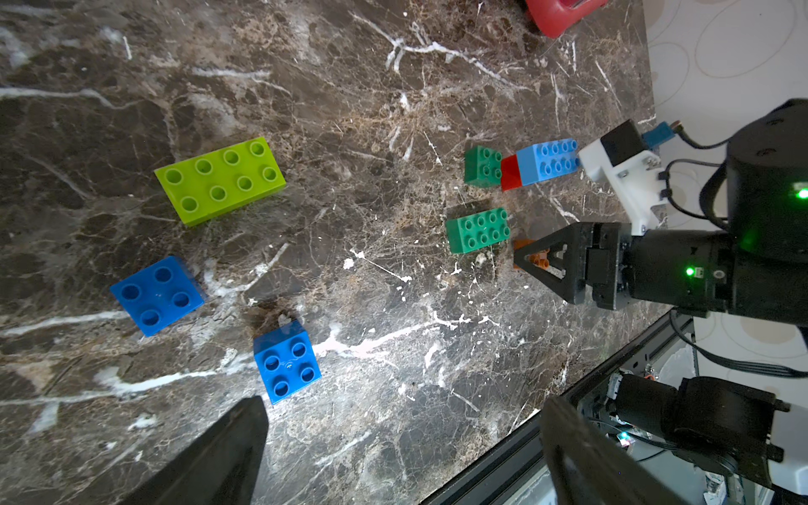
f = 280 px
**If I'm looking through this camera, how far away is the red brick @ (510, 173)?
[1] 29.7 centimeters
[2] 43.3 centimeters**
[1] 29.7 centimeters

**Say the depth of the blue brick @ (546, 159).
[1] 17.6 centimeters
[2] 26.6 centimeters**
[2] 26.6 centimeters

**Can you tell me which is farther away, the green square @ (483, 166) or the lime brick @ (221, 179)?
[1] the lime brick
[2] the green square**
[2] the green square

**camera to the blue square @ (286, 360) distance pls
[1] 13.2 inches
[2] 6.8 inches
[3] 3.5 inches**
[2] 6.8 inches

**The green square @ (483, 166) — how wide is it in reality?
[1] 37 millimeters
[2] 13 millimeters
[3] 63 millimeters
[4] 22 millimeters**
[1] 37 millimeters

